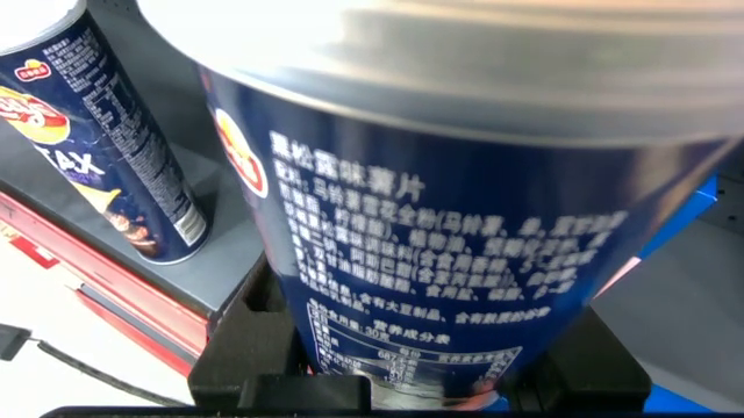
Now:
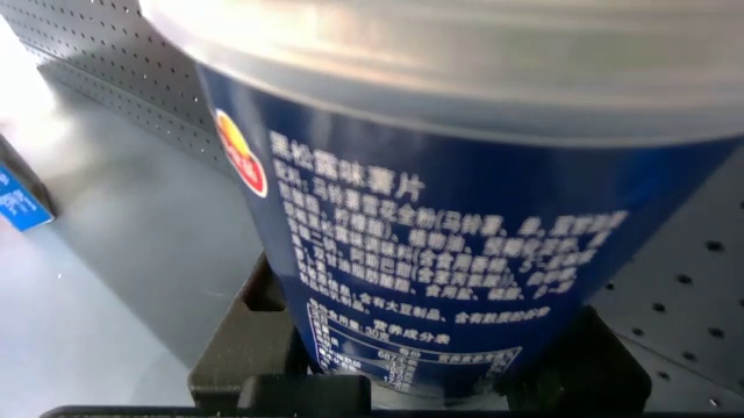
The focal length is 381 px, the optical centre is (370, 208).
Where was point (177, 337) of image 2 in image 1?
[174, 141]
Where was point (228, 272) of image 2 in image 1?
[201, 104]
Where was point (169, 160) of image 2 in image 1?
[128, 34]
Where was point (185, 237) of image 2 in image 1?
[160, 86]
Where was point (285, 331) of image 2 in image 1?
on the gripper
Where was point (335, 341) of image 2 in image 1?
on the gripper
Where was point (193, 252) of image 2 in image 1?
[170, 95]
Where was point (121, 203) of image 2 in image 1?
hidden
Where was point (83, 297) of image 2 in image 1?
hidden
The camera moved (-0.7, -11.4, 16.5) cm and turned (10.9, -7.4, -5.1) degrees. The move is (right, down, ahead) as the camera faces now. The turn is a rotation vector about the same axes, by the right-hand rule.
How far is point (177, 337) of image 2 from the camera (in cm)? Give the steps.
In image 1: (174, 141)
Lens distortion: small
Corrected for the turn = (174, 141) rotated by (-10.9, 7.4, 5.1) degrees = (239, 202)
Shift in y = 202 - 337 = -135 px
Pixels from centre = 202 - 208 = -6 px
Depth = (focal length × move down - pixels from centre × move ahead) / shift = (381 × (-11.4) - (-6) × 16.5) / (-135) = (-4343.4 - (-99)) / (-135) = -4244.4 / (-135) = 31.4 cm
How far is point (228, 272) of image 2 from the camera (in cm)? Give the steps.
In image 1: (201, 104)
Lens distortion: small
Corrected for the turn = (201, 104) rotated by (-10.9, 7.4, 5.1) degrees = (268, 171)
Shift in y = 171 - 272 = -101 px
Pixels from centre = 171 - 208 = -37 px
Depth = (focal length × move down - pixels from centre × move ahead) / shift = (381 × (-11.4) - (-37) × 16.5) / (-101) = (-4343.4 - (-610.5)) / (-101) = -3732.9 / (-101) = 37.0 cm
